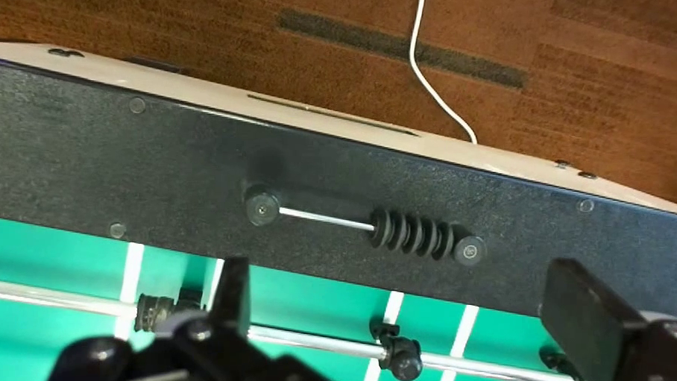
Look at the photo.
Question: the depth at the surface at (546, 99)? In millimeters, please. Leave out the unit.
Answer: 1438

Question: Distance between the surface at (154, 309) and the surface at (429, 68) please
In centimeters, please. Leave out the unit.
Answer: 105.0

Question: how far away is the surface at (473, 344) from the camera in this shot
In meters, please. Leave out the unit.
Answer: 0.609

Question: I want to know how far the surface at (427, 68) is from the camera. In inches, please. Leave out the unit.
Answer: 53.2

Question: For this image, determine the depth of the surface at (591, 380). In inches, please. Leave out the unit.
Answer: 5.5

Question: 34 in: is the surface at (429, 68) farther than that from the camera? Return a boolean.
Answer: True

